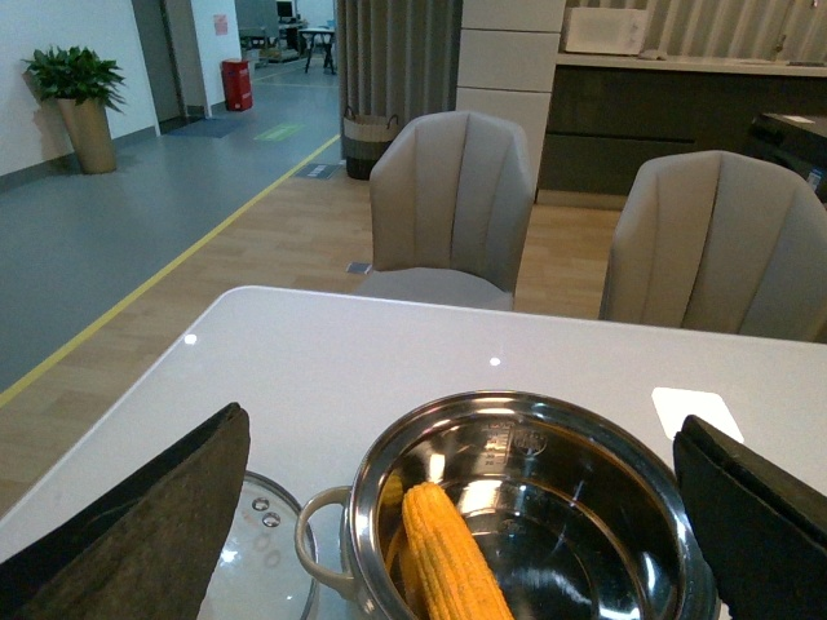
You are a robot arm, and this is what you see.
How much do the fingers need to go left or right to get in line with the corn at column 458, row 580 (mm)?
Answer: right 20 millimetres
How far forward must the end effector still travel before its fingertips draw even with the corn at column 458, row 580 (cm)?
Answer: 12.0 centimetres
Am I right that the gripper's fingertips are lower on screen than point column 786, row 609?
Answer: no
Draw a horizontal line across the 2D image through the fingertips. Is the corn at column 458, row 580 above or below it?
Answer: below
